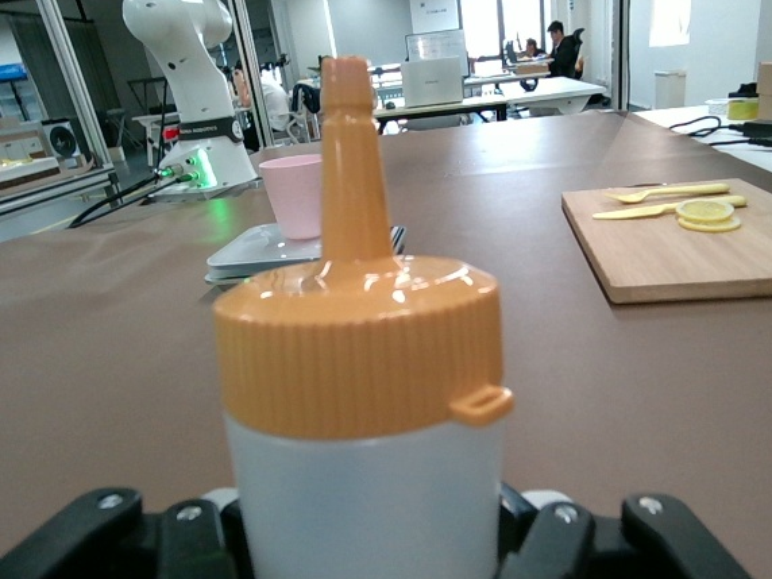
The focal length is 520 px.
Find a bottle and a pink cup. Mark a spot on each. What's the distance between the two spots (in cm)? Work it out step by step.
Bottle: at (367, 401), depth ≈ 8.3 cm
Pink cup: at (292, 178), depth ≈ 54.2 cm
Difference in the image plane ≈ 18.0 cm
Depth difference = 54.2 - 8.3 = 45.9 cm
Total distance = √(difference in the image plane² + depth difference²) = √(18.0² + 45.9²) = 49.3 cm
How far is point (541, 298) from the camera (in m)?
0.462
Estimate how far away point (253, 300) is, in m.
0.091
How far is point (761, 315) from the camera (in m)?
0.393
